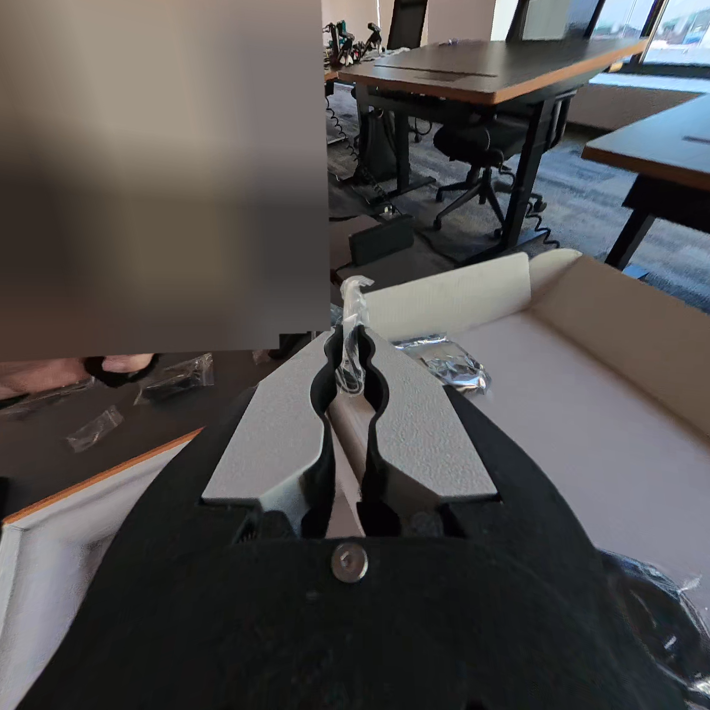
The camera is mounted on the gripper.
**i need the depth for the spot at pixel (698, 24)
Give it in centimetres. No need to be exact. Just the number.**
196

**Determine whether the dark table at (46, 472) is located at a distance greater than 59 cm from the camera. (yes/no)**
no

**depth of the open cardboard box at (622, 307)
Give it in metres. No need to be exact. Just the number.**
0.32

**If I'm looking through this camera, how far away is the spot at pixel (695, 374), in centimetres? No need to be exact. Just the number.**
27

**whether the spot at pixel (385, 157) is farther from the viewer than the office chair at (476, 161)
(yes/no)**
yes

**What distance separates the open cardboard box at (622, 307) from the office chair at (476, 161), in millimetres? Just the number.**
1648

